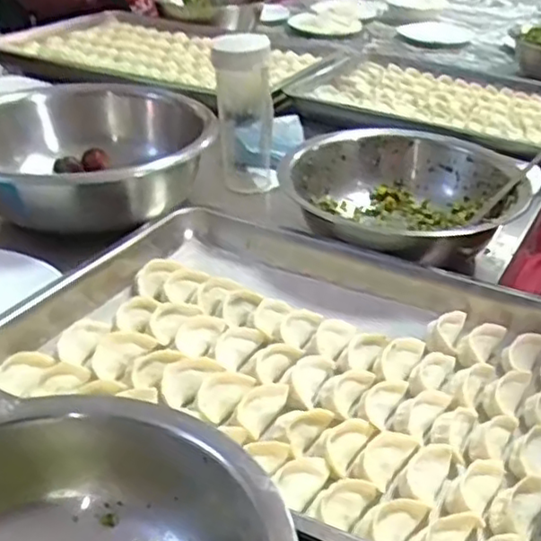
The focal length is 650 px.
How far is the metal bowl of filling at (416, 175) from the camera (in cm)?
77.8
